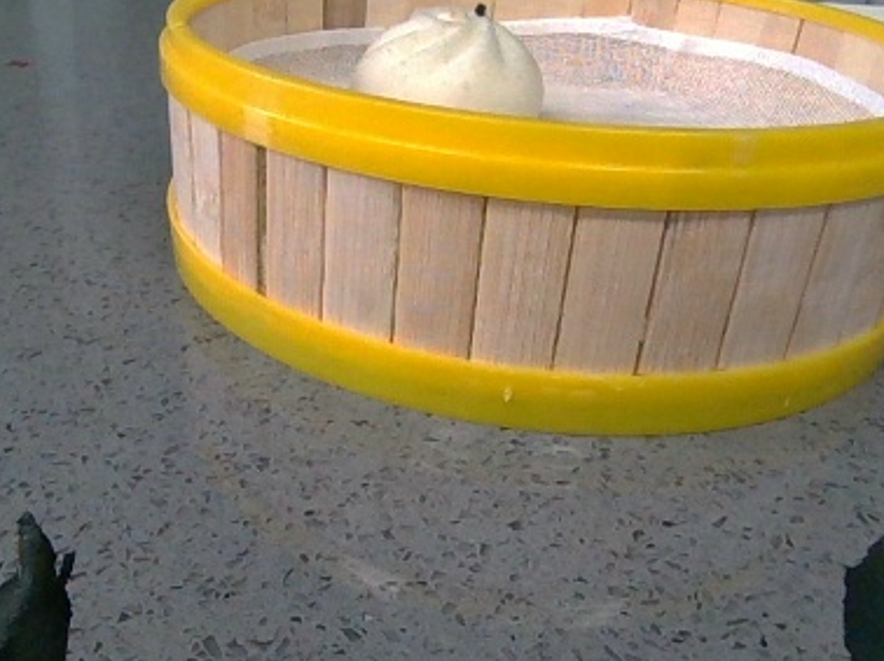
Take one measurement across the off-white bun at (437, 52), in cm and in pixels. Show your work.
Physical span ≈ 4.9 cm
Edge pixels: (370, 44), (535, 65)
Span in pixels = √((535 - 370)² + (65 - 44)²) = 166 px
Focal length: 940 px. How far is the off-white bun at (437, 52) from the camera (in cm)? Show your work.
Distance from the camera = focal length × physical span / span in pixels = 940 × 4.9 / 166 = 27.7 cm
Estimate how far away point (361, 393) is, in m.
0.220
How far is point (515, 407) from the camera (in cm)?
20.7
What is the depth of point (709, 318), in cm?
19.7
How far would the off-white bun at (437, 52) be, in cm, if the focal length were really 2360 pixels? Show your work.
Distance from the camera = focal length × physical span / span in pixels = 2360 × 4.9 / 166 = 69.7 cm
